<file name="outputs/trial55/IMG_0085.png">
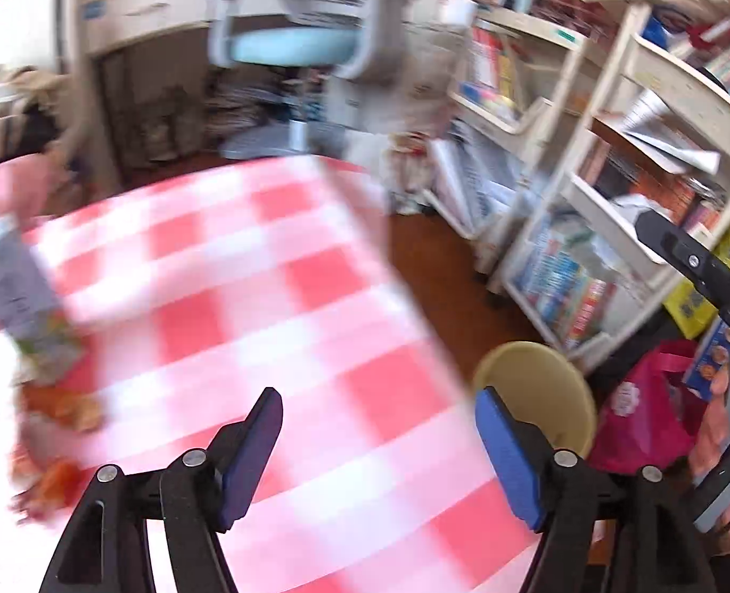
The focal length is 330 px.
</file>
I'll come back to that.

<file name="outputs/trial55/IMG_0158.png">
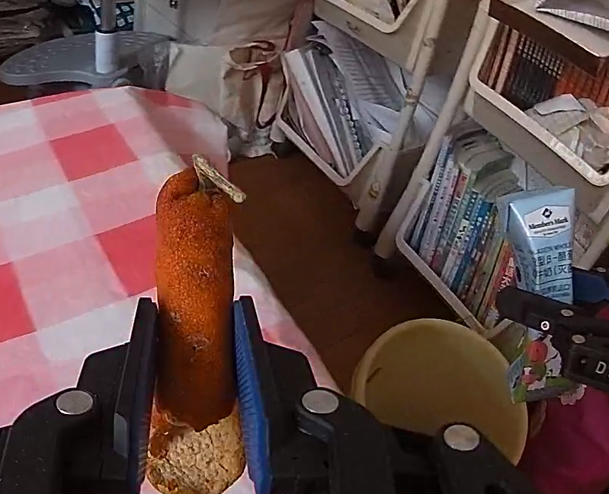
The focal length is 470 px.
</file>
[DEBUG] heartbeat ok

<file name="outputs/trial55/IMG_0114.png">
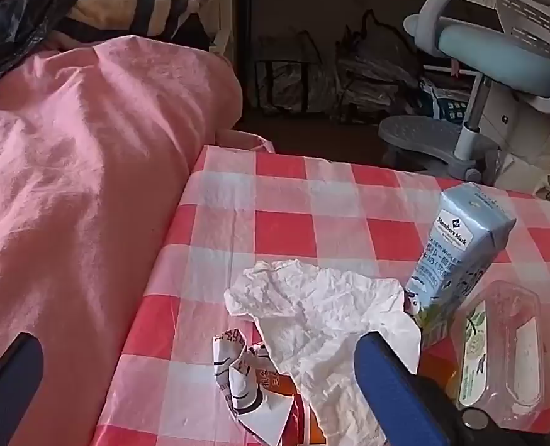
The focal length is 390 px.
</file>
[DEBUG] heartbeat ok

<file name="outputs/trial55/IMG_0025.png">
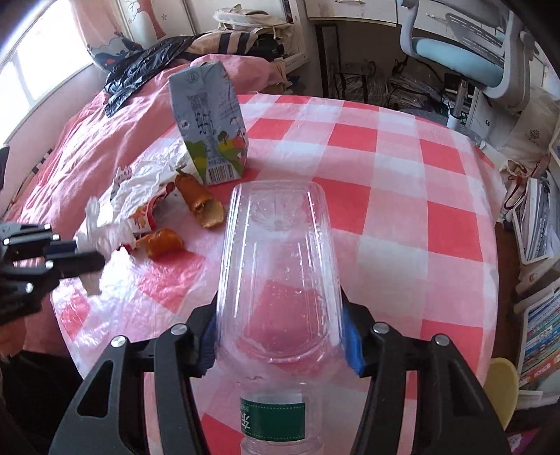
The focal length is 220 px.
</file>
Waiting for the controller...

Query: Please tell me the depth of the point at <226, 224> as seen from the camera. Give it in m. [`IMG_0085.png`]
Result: 0.287 m
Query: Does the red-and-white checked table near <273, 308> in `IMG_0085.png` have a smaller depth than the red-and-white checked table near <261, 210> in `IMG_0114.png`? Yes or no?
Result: Yes
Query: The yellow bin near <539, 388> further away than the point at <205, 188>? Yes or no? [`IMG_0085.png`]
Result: Yes
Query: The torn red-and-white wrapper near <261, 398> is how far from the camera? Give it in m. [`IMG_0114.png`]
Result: 0.224 m
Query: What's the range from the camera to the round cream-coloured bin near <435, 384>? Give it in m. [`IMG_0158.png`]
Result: 0.580 m
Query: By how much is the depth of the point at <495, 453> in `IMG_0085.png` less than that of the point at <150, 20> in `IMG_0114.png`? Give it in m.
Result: 0.509 m
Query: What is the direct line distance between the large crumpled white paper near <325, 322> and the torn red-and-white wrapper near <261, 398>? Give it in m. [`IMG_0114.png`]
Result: 0.087 m
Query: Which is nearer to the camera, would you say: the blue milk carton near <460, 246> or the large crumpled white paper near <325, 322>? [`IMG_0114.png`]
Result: The blue milk carton
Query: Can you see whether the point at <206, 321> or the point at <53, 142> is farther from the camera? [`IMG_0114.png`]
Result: The point at <53, 142>
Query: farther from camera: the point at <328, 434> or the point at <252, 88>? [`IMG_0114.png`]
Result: The point at <252, 88>
